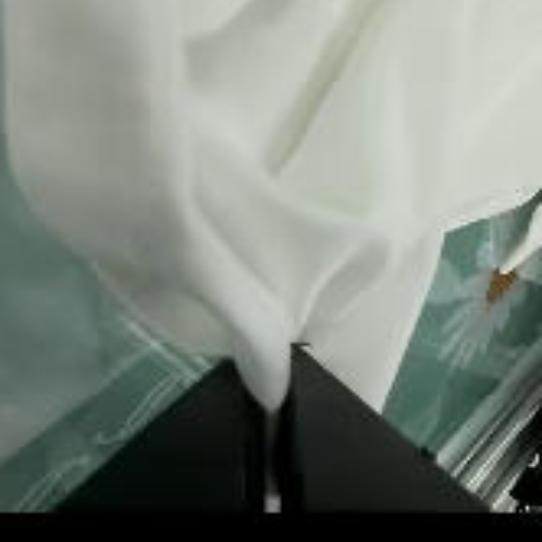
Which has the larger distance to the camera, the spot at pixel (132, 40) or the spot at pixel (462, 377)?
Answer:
The spot at pixel (462, 377)
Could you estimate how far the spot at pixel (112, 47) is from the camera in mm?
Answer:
Approx. 145 mm
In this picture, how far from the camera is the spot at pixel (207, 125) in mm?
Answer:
Approx. 175 mm
